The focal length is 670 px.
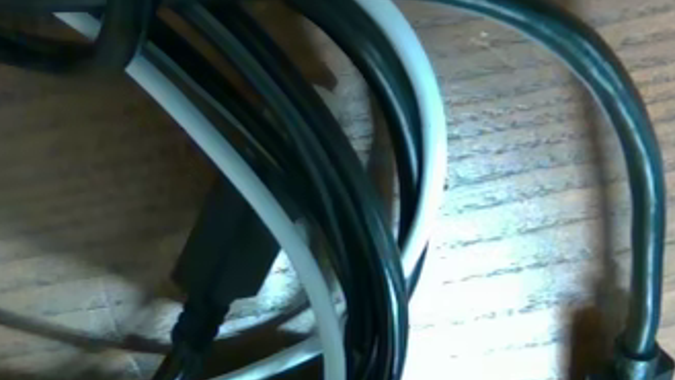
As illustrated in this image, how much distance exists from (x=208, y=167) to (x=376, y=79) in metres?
0.029

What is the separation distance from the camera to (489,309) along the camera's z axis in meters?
0.120

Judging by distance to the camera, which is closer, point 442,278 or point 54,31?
point 54,31

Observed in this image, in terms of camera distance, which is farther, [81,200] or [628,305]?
[628,305]

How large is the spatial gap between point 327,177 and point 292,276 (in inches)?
1.02

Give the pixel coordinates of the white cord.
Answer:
(433, 134)

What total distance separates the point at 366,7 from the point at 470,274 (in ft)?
0.170

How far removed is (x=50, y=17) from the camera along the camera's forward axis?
90mm

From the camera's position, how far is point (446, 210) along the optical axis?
0.110m

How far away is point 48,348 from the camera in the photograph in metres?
0.111

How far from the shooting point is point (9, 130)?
0.097m

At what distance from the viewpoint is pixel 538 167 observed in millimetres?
109

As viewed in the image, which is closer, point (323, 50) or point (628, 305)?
point (323, 50)

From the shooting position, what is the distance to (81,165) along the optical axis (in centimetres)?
10.0

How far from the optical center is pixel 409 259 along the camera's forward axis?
10.4 centimetres

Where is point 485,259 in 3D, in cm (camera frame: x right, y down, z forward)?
(2.5, 1.2, 11.5)

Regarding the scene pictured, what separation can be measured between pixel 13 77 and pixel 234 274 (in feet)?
0.140

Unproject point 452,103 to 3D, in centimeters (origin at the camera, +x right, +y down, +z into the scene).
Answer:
(1.7, -1.3, 10.3)
